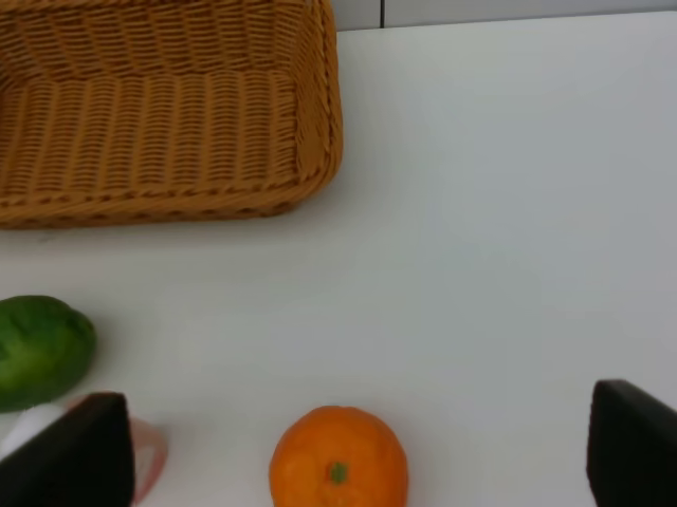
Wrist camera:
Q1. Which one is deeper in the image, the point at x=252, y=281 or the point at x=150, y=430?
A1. point at x=252, y=281

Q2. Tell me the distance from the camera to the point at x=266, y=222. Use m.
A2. 0.449

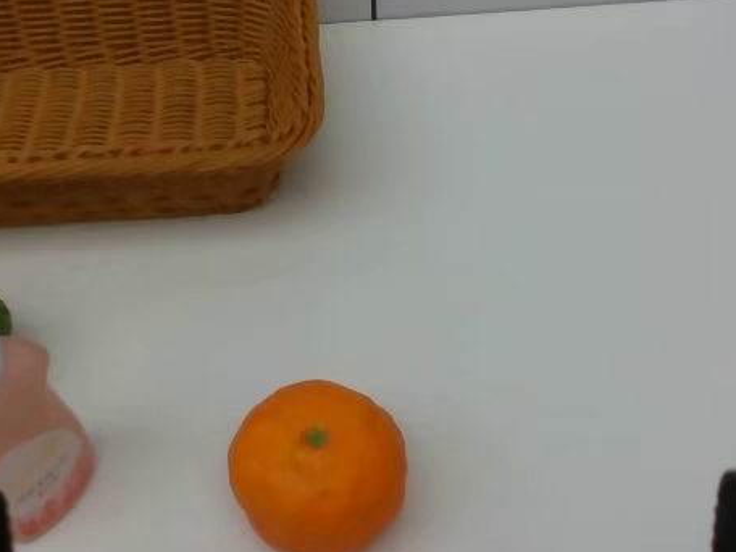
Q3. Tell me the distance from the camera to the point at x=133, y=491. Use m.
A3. 0.425

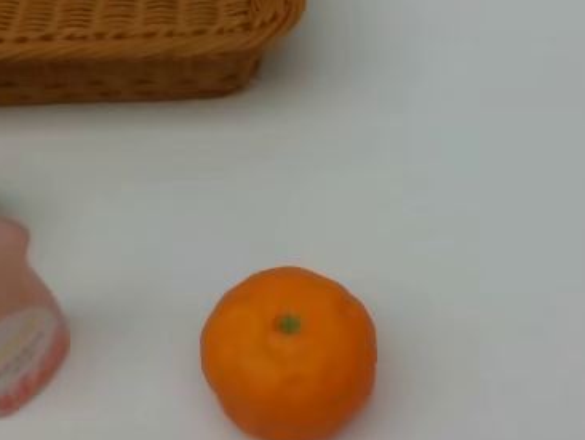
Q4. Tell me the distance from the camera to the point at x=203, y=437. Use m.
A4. 0.411

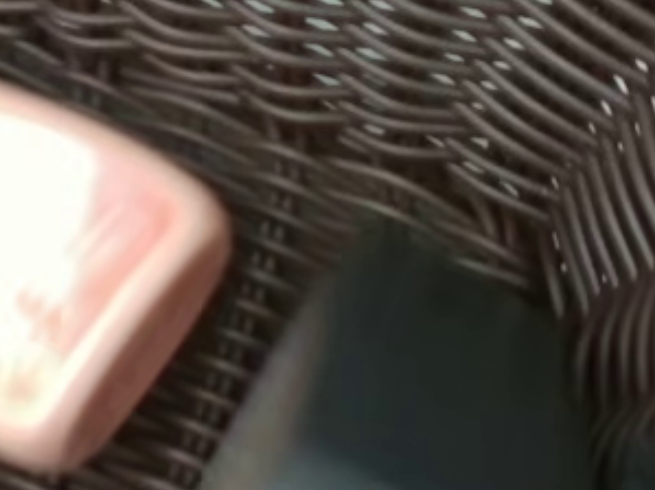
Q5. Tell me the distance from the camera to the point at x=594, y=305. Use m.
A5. 0.238

